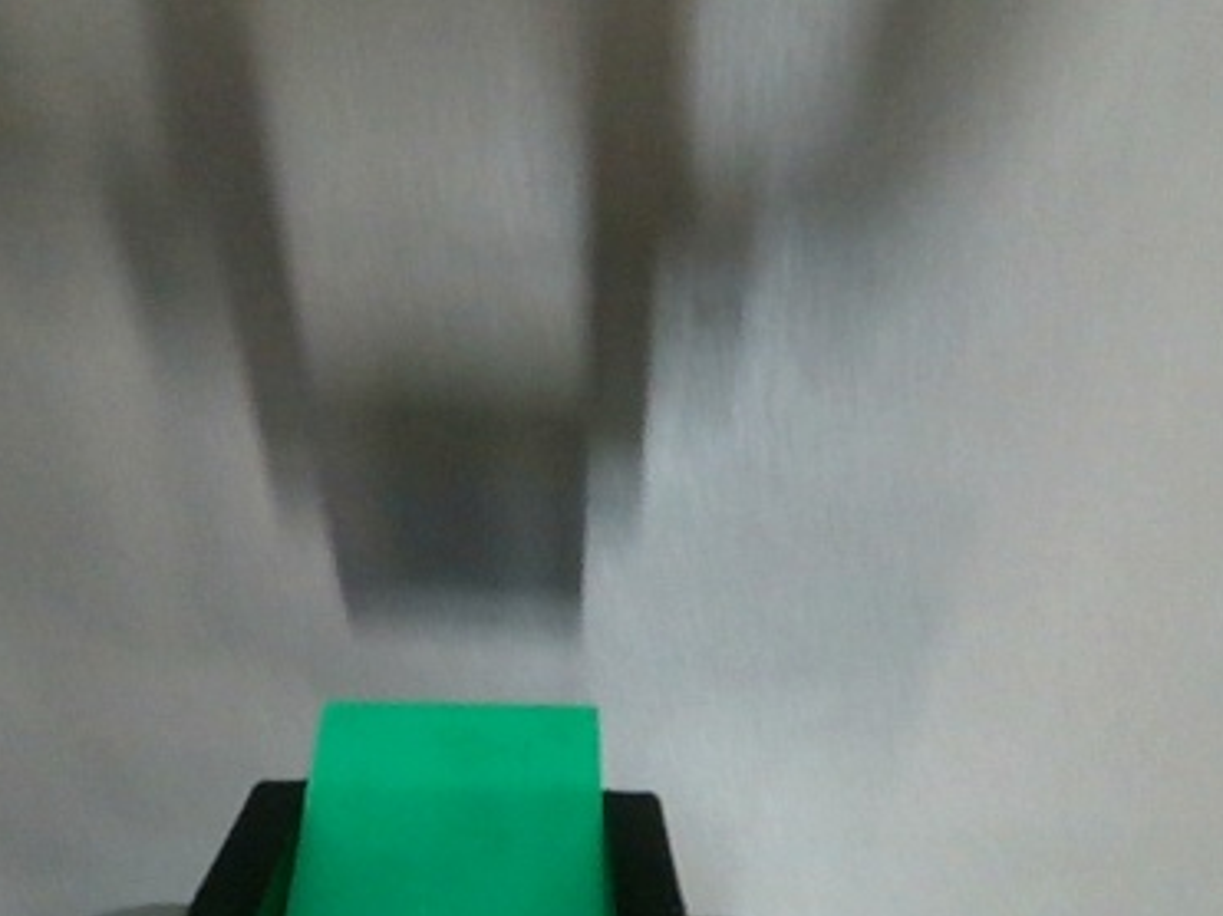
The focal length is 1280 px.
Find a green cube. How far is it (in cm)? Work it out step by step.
Position in the image: (446, 897)
Edges: (288, 907), (611, 907)
Span in pixels = 611 - 288 = 323 px
Physical span: about 3.2 cm
Depth = focal length * physical span / span in pixels = 1280 * 3.2 / 323 = 12.7 cm
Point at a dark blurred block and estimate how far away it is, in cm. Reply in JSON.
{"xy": [459, 502], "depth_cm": 17.7}
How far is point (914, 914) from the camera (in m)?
0.233
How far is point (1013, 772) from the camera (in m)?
0.205
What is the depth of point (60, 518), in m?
0.183
